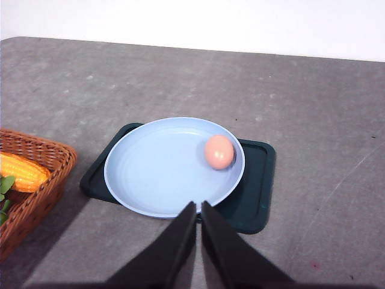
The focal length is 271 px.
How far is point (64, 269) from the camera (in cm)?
31.0
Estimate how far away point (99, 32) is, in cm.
78.4
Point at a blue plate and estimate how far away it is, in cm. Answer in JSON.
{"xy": [157, 181], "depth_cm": 39.2}
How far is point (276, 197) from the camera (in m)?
0.372
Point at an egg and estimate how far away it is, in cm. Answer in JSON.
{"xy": [219, 152], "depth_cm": 37.9}
